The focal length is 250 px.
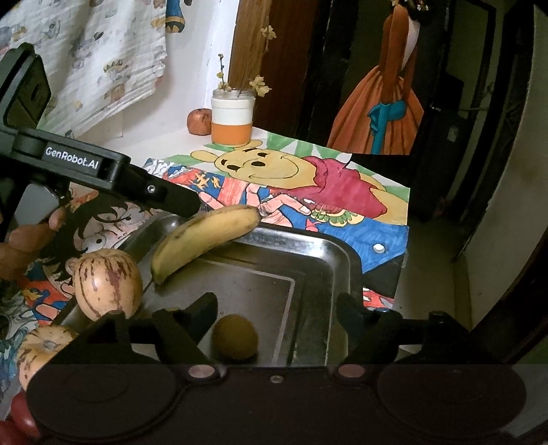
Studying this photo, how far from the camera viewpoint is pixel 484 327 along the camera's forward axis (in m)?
0.61

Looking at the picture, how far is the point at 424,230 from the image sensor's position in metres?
1.62

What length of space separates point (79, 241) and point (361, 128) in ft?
2.92

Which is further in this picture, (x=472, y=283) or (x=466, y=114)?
(x=466, y=114)

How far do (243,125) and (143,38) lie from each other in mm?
259

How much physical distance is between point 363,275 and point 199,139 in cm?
43.4

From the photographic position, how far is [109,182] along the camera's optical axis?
107mm

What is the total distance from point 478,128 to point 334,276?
2.28 m

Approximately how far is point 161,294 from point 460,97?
2341 millimetres

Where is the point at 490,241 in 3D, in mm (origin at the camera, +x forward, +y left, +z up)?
(951, -1073, -29)

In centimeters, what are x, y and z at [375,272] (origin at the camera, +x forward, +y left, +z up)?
(21.3, -8.7, -3.2)

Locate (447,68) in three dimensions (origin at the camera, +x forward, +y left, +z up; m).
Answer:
(1.378, -1.374, 1.343)

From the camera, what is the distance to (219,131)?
1.467ft

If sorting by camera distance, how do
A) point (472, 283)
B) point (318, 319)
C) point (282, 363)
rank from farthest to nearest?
point (472, 283) → point (318, 319) → point (282, 363)

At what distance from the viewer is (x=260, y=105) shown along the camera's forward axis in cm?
52.2

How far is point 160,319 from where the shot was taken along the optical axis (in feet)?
0.27

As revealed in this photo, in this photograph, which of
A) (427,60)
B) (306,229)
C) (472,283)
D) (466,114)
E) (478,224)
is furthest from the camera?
(466,114)

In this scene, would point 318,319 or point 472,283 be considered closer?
point 318,319

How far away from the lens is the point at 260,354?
0.15 m

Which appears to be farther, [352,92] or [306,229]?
[352,92]

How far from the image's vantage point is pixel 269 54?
1.475 feet

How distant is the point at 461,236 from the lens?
164.9 centimetres

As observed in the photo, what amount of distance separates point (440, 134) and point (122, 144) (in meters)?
1.70
